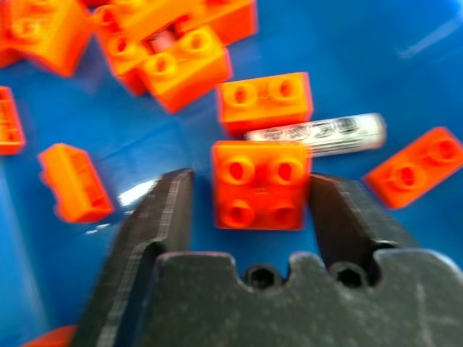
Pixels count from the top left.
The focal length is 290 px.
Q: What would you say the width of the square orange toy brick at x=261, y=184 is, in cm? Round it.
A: 3 cm
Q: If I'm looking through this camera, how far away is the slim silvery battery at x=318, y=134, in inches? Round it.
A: 4 in
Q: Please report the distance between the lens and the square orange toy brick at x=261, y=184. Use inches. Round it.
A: 4 in
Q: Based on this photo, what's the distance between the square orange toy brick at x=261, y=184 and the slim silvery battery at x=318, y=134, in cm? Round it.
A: 3 cm
